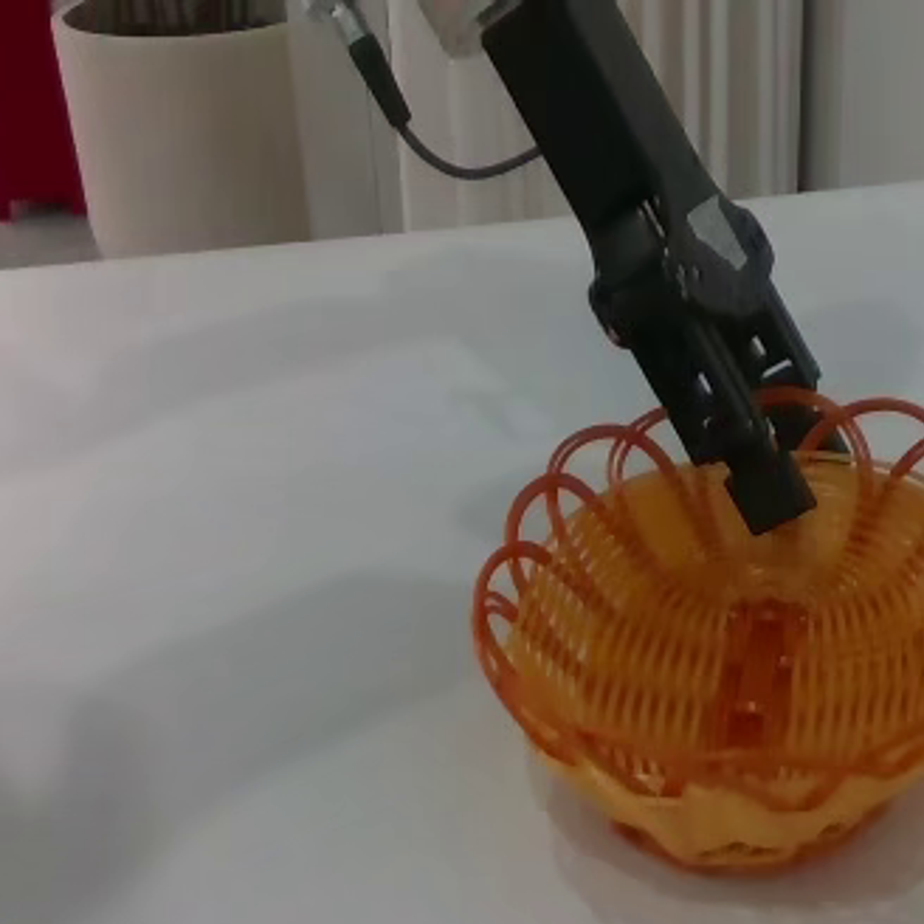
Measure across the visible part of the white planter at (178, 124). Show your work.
Physical size ≈ 24.4 cm
Opposite edges: (75, 136), (293, 111)
Size in pixels = √((293 − 75)² + (136 − 111)²) = 219 px
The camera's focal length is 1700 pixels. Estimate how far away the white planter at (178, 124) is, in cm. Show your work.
Depth = focal length × physical size / size in pixels = 1700 × 24.4 / 219 = 189.4 cm
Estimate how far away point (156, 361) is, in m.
0.62
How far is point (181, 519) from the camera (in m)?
0.51
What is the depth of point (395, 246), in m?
0.72
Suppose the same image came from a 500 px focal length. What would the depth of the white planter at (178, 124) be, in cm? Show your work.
Depth = focal length × physical size / size in pixels = 500 × 24.4 / 219 = 55.7 cm
